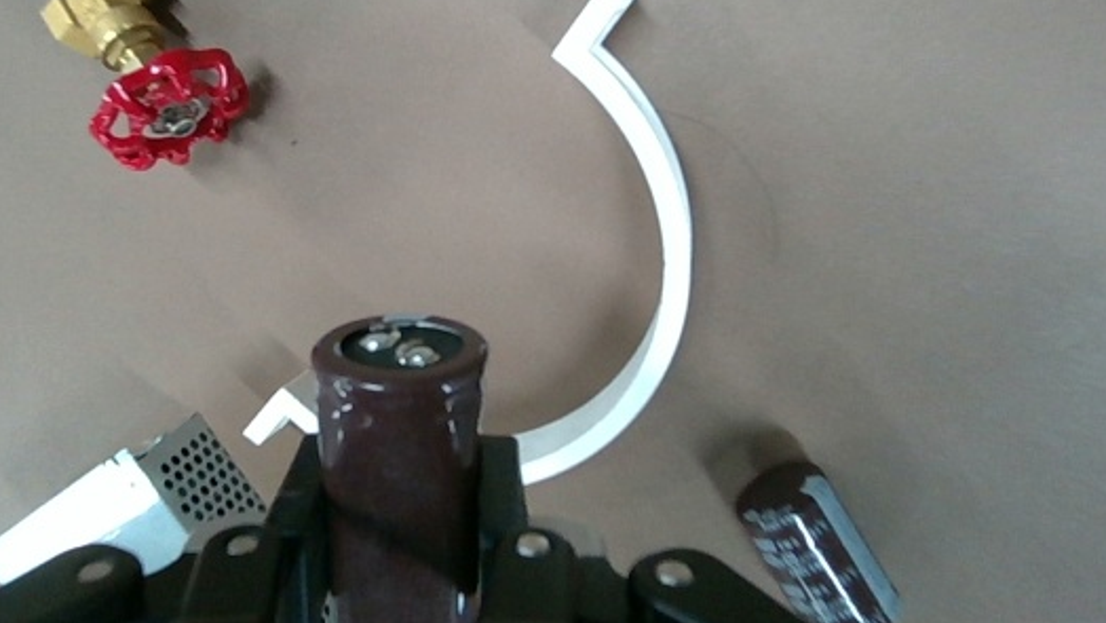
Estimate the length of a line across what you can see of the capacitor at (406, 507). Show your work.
Actual span: about 2.4 cm
Edge pixels: (332, 507), (475, 507)
Apparent span = 475 - 332 = 143 px
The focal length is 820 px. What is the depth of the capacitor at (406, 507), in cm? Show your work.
Distance from the camera = focal length * actual span / apparent span = 820 * 2.4 / 143 = 13.8 cm
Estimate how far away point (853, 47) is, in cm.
23.1
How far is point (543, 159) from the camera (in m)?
0.263
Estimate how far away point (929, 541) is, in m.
0.256
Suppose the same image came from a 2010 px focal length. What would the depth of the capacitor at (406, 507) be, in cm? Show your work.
Distance from the camera = focal length * actual span / apparent span = 2010 * 2.4 / 143 = 33.7 cm
